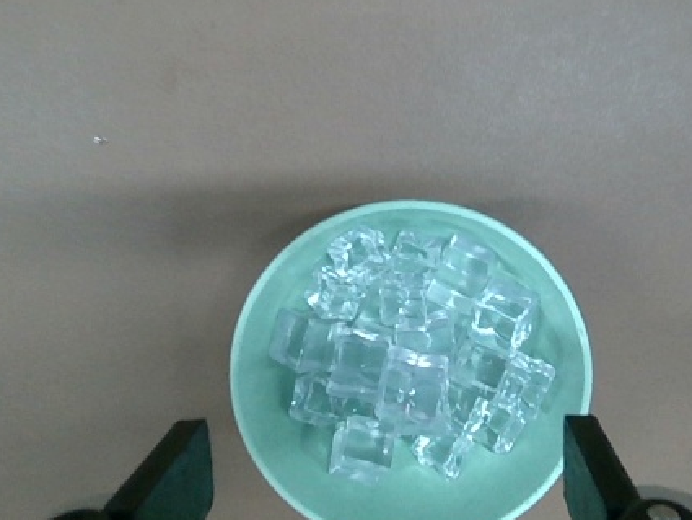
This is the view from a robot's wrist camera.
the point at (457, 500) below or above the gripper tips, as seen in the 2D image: below
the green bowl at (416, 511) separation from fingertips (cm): 11.5
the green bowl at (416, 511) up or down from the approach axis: down
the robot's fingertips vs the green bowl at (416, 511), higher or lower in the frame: higher
